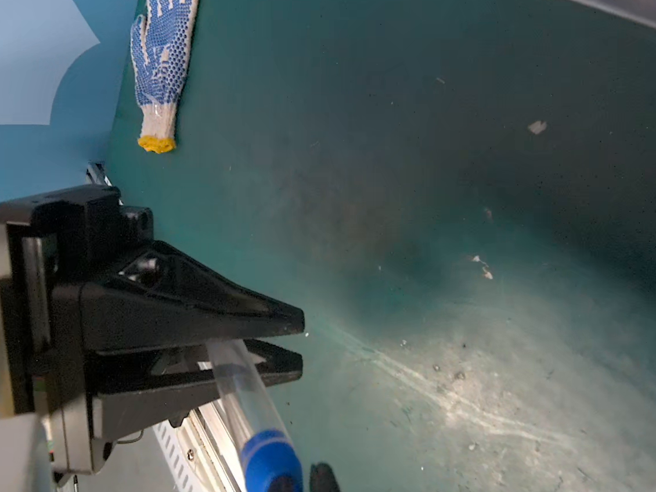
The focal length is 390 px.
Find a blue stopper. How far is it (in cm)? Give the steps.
Position in the image: (266, 469)
Edges: (245, 482), (302, 472)
Span in the image = √((302 - 245)² + (482 - 472)²) = 58 px
True span ≈ 1.4 cm
Distance from the camera = focal length × true span / span in the image = 390 × 1.4 / 58 = 9.4 cm
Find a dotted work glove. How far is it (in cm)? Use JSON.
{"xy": [158, 33], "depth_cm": 42.1}
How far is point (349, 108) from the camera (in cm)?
24.1
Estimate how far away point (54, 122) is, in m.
0.549
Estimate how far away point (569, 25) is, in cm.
16.0
